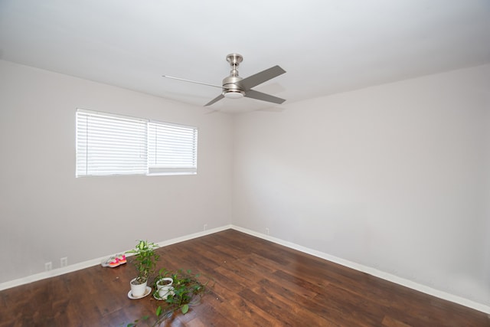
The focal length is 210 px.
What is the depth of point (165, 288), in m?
2.346
